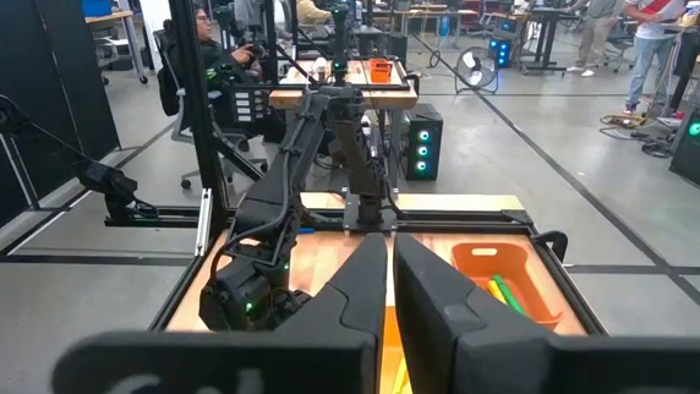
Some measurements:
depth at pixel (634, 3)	130.6 in.
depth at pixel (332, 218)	36.0 in.
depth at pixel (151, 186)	109.6 in.
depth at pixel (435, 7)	190.0 in.
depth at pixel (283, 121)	84.1 in.
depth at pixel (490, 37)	200.9 in.
